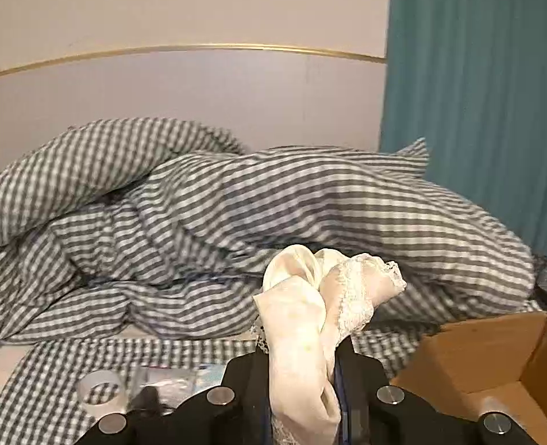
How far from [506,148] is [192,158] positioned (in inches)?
69.09

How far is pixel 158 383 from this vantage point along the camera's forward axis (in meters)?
0.468

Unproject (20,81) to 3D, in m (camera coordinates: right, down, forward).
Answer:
(-1.110, -0.617, 1.164)

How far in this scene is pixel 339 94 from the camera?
1.370 meters

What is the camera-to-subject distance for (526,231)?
1.864m

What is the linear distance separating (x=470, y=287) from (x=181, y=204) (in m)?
0.459

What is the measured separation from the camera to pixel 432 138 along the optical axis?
154.0cm

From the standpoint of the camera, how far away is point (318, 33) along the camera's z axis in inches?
50.06

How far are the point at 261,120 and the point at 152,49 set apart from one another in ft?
1.758

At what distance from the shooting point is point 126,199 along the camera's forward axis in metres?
0.648

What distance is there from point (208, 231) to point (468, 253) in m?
0.405

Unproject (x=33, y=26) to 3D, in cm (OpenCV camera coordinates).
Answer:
(-104.2, -84.3, 108.5)

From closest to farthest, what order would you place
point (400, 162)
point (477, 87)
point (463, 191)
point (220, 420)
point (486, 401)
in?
point (220, 420), point (486, 401), point (400, 162), point (477, 87), point (463, 191)

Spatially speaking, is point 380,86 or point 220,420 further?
point 380,86

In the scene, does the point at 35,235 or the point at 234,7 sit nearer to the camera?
the point at 35,235

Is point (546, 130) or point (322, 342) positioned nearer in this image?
point (322, 342)

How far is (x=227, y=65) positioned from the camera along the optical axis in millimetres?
1286

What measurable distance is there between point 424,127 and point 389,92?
0.248 metres

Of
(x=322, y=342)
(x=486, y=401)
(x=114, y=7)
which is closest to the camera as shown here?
(x=322, y=342)

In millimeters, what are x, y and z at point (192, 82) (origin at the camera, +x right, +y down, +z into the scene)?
(-322, -547, 1293)

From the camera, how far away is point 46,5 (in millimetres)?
1061

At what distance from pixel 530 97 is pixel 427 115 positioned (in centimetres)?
72.2

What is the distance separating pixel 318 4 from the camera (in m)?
1.223
